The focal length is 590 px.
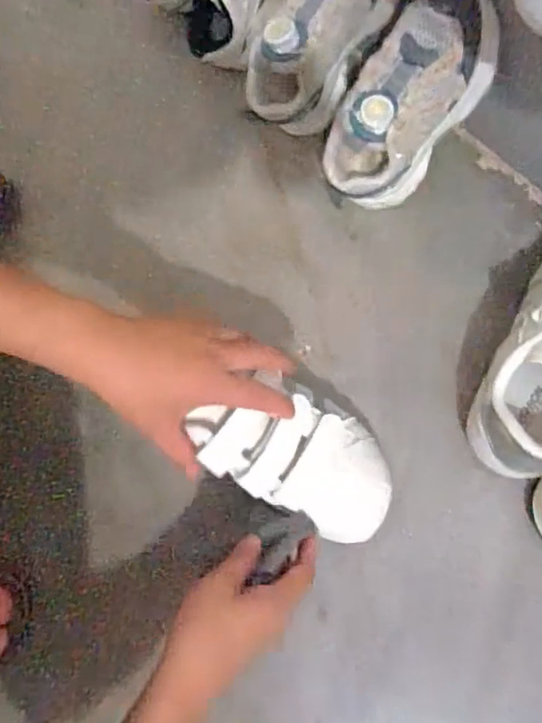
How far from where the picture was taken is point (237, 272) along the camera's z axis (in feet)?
1.914

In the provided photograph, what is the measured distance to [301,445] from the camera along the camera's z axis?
18.37 inches

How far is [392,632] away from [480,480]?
146mm

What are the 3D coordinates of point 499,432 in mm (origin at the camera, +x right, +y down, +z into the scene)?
(174, 54, 449)

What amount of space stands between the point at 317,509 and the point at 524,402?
196 mm

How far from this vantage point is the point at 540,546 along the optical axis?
19.52 inches

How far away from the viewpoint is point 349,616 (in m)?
0.514

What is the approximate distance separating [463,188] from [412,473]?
0.935 ft

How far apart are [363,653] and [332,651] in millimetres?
25

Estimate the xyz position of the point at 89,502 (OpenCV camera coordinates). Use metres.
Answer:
(-0.161, 0.124, 0.547)

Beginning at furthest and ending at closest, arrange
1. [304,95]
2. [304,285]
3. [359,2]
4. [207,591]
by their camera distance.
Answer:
[304,285], [304,95], [359,2], [207,591]

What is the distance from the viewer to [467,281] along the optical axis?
1.838 ft

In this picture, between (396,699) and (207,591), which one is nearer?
(207,591)

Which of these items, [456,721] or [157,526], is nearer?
[456,721]

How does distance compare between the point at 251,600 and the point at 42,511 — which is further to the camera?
the point at 42,511

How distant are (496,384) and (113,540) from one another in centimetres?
35.5

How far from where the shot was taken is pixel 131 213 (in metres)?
0.599

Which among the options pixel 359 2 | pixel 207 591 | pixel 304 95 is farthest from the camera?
pixel 304 95

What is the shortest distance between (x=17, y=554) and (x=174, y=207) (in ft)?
1.144

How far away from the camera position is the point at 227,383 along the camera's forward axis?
421 millimetres

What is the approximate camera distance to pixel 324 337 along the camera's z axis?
0.559 metres

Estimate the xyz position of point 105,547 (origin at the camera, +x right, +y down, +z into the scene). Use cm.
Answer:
(-14.4, 16.2, 54.2)

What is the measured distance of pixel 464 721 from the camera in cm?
48.3
